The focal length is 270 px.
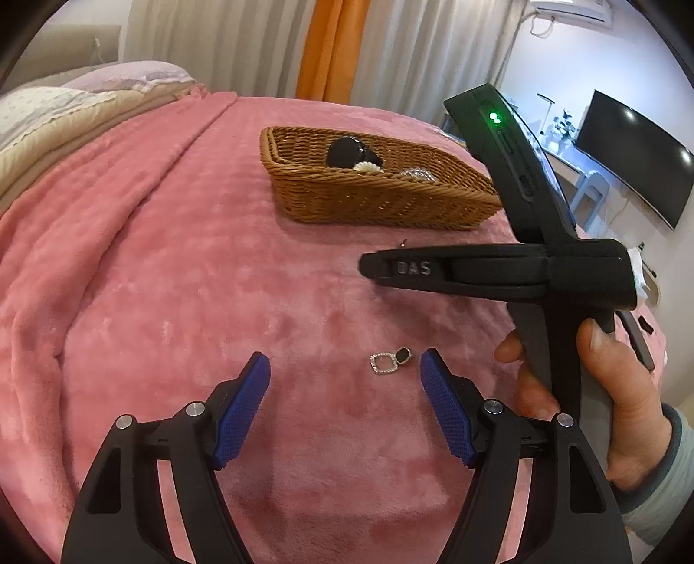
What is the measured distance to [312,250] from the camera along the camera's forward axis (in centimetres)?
21.0

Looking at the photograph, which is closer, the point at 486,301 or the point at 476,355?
the point at 476,355

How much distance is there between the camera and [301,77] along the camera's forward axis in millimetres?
1450

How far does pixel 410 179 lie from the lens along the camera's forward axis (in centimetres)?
21.3

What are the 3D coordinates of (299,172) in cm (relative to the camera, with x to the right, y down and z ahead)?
(-3.4, -8.3, 18.0)

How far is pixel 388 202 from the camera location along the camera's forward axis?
0.239m

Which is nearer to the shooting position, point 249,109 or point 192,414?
point 192,414

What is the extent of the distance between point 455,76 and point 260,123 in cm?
211.7

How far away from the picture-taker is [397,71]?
5.081 feet

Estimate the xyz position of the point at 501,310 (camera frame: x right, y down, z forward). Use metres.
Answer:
(0.134, 0.020, 0.204)

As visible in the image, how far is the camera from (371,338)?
0.161 metres

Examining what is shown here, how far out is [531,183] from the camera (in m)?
0.079

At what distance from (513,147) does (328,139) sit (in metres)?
0.297

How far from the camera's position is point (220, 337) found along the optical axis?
0.448ft

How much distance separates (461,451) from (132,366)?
0.157 metres

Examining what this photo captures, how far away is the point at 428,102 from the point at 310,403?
2418 mm

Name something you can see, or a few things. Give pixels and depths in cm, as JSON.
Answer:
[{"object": "black stone", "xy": [391, 362], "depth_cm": 15.0}]

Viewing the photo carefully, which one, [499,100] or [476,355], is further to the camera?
[476,355]
